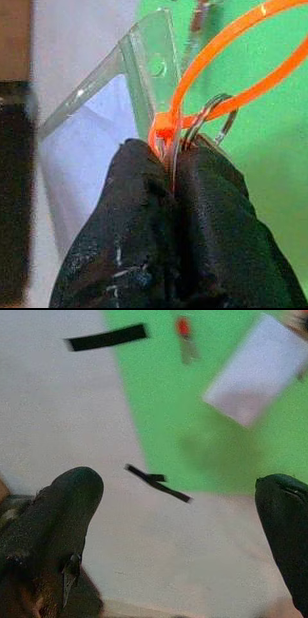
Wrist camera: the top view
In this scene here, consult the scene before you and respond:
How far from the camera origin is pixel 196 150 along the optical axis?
89 mm

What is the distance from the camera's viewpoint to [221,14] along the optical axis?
217 mm

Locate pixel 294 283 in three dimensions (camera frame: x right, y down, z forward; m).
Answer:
(0.022, 0.020, 0.068)

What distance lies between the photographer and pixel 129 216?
67mm

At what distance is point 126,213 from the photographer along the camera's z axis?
0.07 meters

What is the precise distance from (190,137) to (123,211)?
3.3cm

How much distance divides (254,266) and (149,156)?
3.0 cm

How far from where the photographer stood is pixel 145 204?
6.9 centimetres

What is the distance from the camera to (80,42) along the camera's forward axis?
0.43 metres

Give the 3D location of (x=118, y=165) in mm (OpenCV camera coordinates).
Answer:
(-7, 2, 83)

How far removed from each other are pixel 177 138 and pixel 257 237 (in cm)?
3.2

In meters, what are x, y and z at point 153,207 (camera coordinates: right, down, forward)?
(0.000, 0.009, 0.070)

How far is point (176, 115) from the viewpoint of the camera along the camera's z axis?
9.7 cm

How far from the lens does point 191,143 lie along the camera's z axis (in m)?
0.09

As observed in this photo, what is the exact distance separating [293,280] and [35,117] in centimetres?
62.7

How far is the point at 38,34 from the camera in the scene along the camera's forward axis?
23.60 inches
